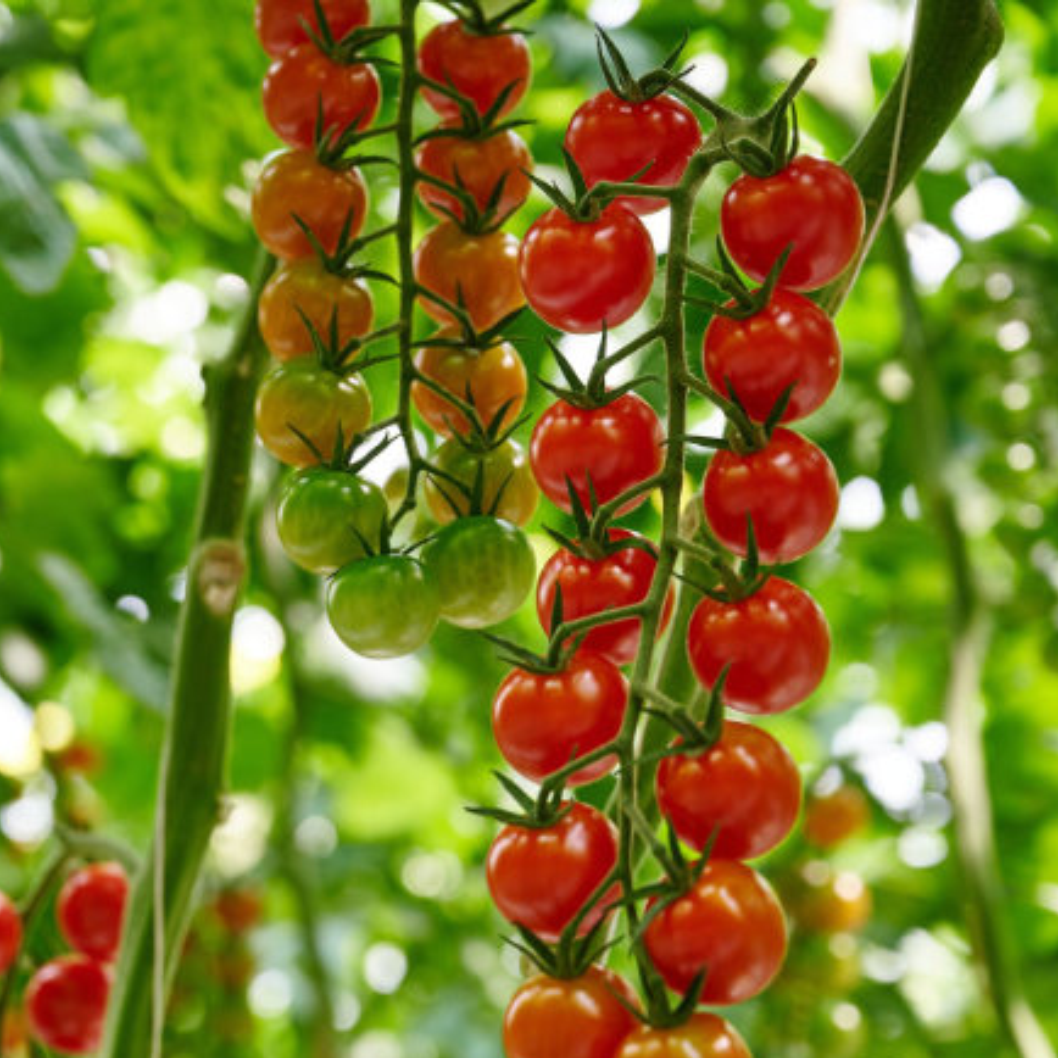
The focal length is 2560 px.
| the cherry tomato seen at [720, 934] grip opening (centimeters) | 2.7 |
